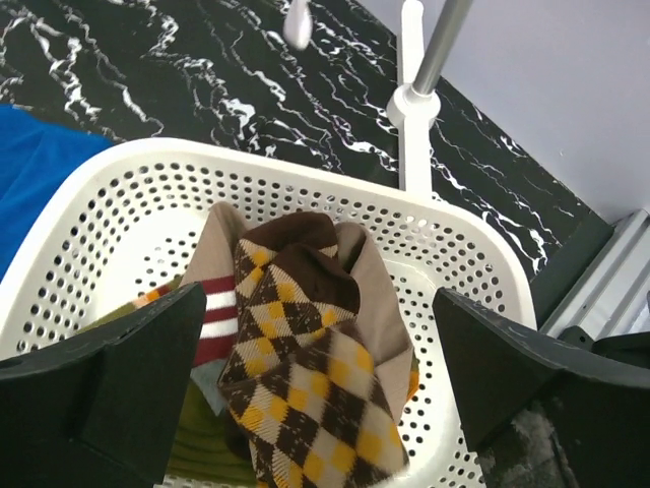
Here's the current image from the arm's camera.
closer: the point at (587,309) or the green sock at (198,447) ... The green sock at (198,447).
depth of the point at (478,180) ... 46.0 cm.
farther from camera (the point at (202,160) vs the point at (140,24)) ... The point at (140,24).
